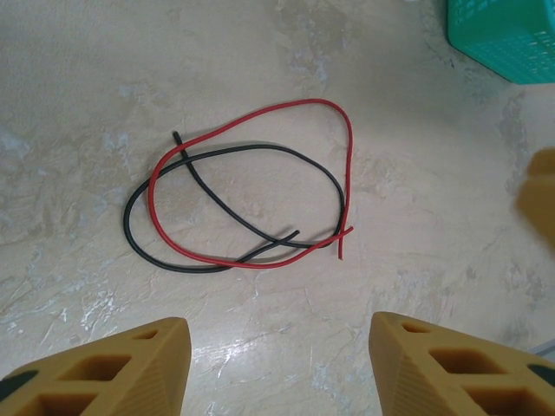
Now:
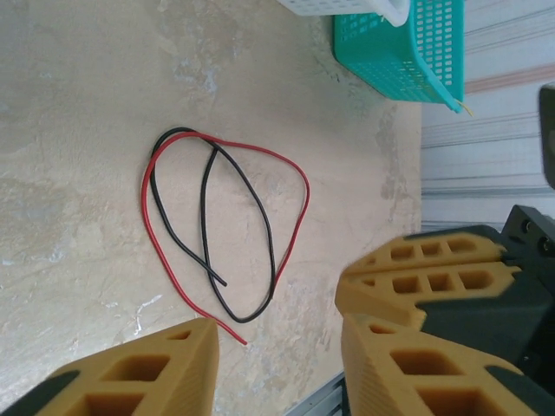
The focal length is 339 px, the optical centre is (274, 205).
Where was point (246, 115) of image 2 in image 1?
[355, 102]
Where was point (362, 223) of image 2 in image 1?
[483, 220]
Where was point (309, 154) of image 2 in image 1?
[420, 142]
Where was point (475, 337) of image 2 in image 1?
moved
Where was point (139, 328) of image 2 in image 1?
[256, 294]
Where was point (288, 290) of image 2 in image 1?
[398, 281]
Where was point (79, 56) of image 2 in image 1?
[213, 53]
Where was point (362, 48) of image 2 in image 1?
[481, 26]
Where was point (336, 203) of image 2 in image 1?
[451, 195]
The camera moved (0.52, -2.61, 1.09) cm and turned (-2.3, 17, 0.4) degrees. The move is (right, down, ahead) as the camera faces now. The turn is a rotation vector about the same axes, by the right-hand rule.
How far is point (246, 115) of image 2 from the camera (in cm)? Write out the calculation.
Match in image 1: (355, 102)
Lens distortion: small
Without the rotation = (355, 102) rotated by (2.3, -17, -0.4) degrees = (253, 89)
Disparity in y = 89 - 115 = -26 px
Pixels from centre = 89 - 205 = -116 px
Depth = (focal length · move down - pixels from centre · move ahead) / disparity = (339 · (-2.61) - (-116) · 1.09) / (-26) = (-884.79 - (-126.44)) / (-26) = -758.35 / (-26) = 29.2 cm
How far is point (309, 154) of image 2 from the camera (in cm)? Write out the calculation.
Match in image 1: (420, 142)
Lens distortion: small
Without the rotation = (420, 142) rotated by (2.3, -17, -0.4) degrees = (312, 132)
Disparity in y = 132 - 154 = -22 px
Pixels from centre = 132 - 205 = -73 px
Depth = (focal length · move down - pixels from centre · move ahead) / disparity = (339 · (-2.61) - (-73) · 1.09) / (-22) = (-884.79 - (-79.57)) / (-22) = -805.22 / (-22) = 36.6 cm
